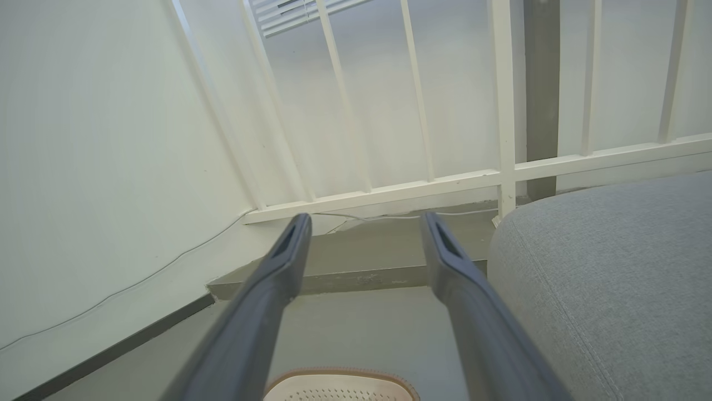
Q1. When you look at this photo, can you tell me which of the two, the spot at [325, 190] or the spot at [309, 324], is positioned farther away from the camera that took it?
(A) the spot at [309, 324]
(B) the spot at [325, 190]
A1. B

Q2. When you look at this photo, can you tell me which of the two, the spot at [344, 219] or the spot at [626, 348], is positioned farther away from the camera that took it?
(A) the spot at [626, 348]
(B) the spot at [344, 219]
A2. B

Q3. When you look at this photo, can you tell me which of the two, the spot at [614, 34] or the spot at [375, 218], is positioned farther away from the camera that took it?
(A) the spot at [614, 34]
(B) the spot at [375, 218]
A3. B

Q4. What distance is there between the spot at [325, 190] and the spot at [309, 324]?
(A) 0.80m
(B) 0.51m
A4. B

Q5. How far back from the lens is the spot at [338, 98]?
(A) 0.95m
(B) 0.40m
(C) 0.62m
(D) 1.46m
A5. A

